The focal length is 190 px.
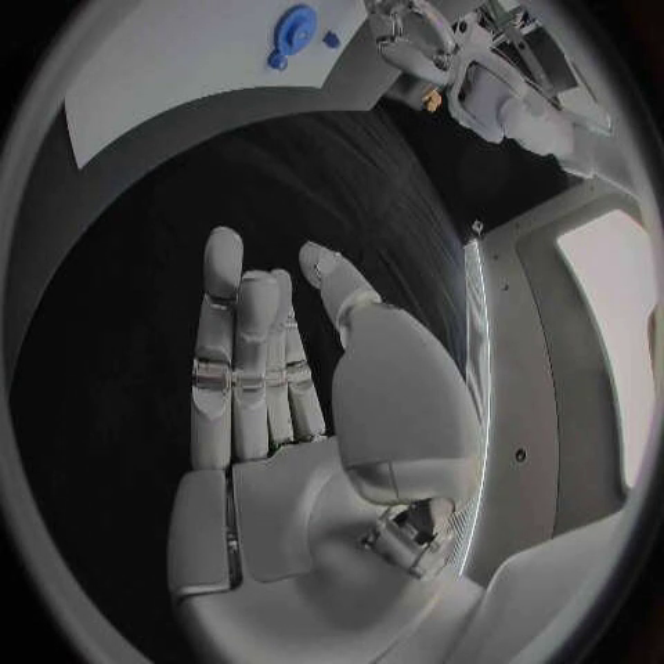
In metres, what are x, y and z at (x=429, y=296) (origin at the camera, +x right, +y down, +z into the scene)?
(0.758, -0.203, 1.251)

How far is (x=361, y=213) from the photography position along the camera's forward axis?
0.95 metres

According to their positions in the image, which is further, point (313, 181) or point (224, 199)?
point (313, 181)

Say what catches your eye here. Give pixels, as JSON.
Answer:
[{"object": "disc", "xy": [295, 22]}, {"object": "board", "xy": [180, 71]}]

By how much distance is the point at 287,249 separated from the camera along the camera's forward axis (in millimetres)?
664

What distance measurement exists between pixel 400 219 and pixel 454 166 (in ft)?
5.09

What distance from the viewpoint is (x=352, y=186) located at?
0.95 m

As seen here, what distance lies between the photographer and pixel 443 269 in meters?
1.52

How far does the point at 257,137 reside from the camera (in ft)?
2.09

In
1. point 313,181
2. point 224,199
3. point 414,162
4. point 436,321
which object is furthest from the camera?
point 414,162

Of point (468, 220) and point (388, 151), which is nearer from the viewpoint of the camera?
point (388, 151)

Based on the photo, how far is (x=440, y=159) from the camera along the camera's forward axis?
1727 mm

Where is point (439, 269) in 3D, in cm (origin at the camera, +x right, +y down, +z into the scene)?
(100.1, -44.2, 145.7)

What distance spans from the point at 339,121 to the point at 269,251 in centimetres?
108.7

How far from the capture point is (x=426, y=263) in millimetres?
1317

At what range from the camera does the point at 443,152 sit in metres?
1.64

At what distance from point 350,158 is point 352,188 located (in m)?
0.24

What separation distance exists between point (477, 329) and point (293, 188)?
2.05 m
